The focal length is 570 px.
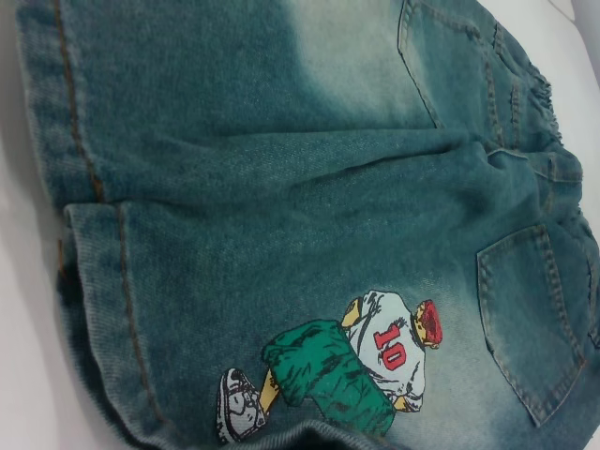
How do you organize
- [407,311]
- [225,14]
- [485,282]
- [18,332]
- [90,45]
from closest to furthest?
[18,332] < [90,45] < [225,14] < [407,311] < [485,282]

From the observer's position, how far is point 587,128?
696 mm

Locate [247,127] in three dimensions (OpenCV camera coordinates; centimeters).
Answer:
(-2.0, -4.3, 24.4)

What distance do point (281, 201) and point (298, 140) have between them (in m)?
0.026

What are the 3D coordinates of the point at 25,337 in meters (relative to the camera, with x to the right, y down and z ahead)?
(-0.072, 0.030, 0.155)

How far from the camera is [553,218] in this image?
0.452m

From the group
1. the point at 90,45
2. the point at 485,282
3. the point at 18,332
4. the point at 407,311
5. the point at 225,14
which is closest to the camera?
the point at 18,332

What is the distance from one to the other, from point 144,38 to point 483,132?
290mm

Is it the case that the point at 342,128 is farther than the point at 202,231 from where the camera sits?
Yes

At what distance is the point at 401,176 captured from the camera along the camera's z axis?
0.278 metres

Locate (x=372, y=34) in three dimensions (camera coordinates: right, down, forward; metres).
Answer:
(0.047, -0.116, 0.344)

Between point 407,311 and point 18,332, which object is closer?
point 18,332

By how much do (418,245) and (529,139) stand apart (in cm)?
22.6

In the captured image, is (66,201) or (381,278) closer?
(66,201)

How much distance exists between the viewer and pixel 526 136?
479mm

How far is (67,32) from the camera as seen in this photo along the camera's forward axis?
18.6 centimetres

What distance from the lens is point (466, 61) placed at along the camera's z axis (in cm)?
42.8

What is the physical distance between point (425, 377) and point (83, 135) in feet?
0.654

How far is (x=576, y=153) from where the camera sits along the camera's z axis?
623 millimetres

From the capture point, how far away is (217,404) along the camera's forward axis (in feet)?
0.609

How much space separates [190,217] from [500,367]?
0.233 meters

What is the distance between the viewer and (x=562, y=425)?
373 mm
